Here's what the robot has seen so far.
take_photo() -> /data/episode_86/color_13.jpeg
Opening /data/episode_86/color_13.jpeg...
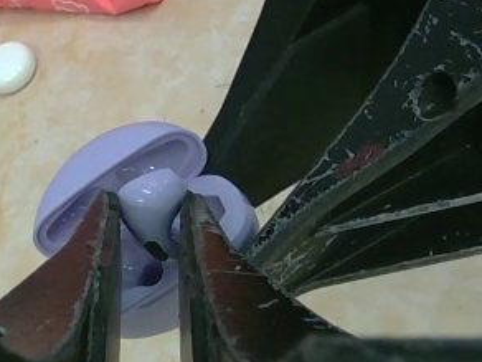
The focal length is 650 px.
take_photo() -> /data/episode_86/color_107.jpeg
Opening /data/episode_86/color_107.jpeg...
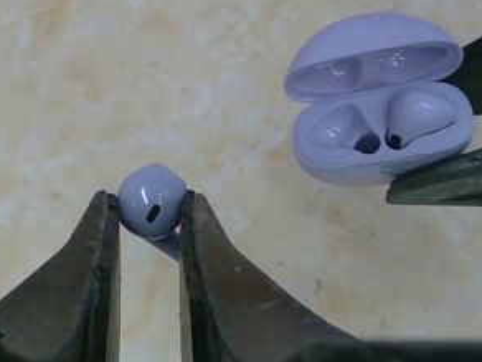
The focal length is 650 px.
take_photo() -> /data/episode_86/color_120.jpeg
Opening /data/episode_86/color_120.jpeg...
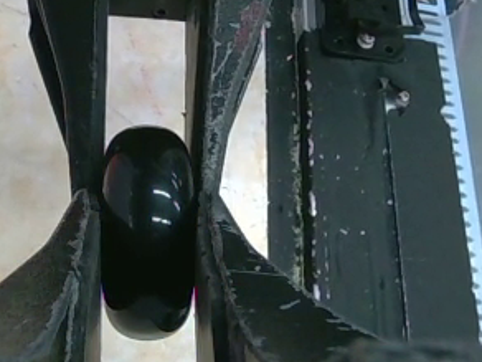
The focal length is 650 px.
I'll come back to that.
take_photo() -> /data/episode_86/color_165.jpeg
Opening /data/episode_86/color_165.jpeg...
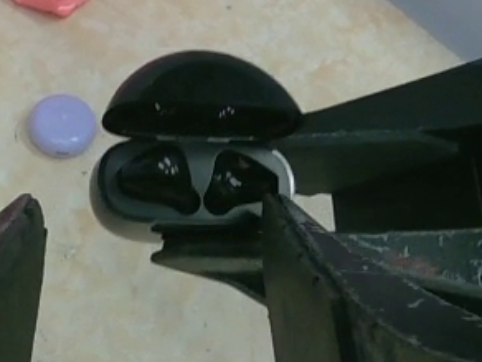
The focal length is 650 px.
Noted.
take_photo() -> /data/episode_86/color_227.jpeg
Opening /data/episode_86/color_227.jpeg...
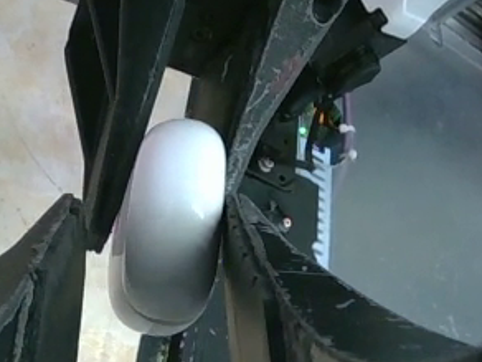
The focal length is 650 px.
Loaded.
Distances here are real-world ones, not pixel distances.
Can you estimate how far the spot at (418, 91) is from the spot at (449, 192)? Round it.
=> approx. 5 inches
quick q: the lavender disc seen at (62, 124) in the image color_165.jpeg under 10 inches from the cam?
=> no
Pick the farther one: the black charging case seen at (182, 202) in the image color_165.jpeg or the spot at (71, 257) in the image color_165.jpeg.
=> the spot at (71, 257) in the image color_165.jpeg
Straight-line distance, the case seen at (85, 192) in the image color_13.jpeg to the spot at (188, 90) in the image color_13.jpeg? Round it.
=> approx. 13 inches
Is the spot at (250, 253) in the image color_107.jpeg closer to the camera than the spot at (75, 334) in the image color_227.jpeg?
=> no
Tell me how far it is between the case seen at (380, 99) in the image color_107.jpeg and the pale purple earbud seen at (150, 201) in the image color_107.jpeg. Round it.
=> approx. 3 inches
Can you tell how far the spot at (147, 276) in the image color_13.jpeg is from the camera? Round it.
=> approx. 6 inches
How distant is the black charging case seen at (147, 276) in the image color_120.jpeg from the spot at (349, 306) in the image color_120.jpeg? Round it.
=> approx. 13 inches
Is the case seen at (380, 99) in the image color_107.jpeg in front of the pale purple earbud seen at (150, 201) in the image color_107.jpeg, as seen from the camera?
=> no
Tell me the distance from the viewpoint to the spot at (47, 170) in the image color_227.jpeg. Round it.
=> approx. 17 inches
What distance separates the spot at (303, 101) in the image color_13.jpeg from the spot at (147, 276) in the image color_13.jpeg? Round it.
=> approx. 2 inches
